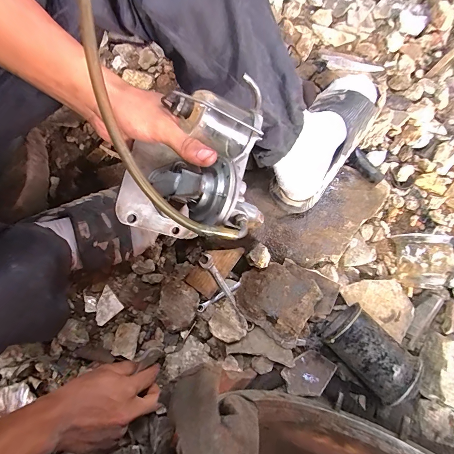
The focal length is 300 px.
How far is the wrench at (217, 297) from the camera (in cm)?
49.3
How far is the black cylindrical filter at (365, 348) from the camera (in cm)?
44.3
